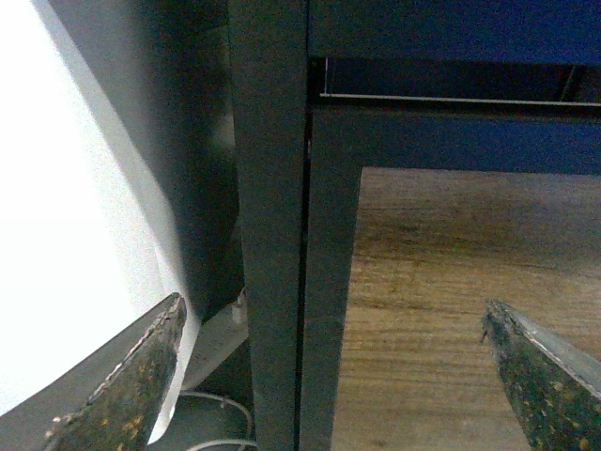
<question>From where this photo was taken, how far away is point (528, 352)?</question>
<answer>8.2 centimeters</answer>
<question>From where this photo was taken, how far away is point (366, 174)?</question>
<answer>18.5 centimeters</answer>
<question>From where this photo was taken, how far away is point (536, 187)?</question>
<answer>19.1 centimeters</answer>
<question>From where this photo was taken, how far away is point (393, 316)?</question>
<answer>25.3 centimeters</answer>
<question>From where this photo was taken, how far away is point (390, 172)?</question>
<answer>18.7 centimeters</answer>
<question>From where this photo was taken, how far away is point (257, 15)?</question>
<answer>13.8 centimeters</answer>
